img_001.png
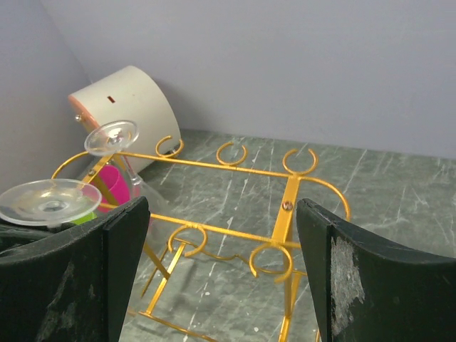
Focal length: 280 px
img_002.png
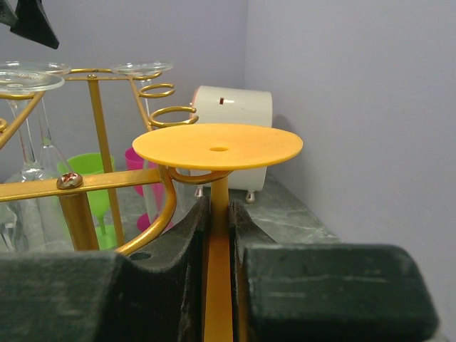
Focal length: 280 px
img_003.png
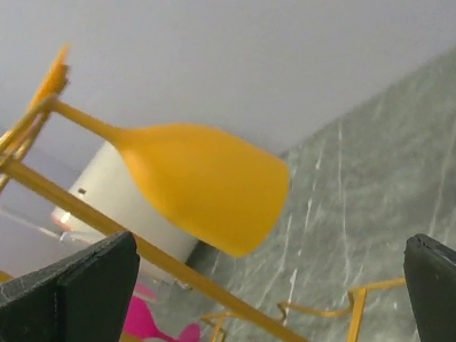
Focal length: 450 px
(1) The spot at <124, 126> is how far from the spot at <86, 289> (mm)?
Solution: 811 millimetres
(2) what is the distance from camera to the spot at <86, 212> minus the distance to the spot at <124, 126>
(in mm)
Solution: -625 millimetres
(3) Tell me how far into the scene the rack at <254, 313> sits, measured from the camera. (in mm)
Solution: 310 millimetres
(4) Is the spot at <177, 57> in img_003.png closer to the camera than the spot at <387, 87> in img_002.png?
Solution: No
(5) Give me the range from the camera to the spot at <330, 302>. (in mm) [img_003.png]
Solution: 480 millimetres
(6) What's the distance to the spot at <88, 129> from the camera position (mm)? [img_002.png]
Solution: 753 millimetres
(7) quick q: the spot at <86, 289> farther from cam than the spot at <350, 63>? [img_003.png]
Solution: No
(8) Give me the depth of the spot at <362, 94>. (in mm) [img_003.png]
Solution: 675 millimetres
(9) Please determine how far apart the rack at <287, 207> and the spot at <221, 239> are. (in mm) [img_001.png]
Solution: 386 millimetres
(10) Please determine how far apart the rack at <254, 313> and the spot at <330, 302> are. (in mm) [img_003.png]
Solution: 200 millimetres
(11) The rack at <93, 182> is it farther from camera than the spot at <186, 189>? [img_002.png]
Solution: No
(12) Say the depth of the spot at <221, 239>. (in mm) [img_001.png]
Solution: 614 millimetres
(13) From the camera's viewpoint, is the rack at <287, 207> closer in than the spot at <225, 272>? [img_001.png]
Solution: Yes
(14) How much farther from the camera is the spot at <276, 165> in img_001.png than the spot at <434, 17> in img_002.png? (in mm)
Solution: 372 millimetres
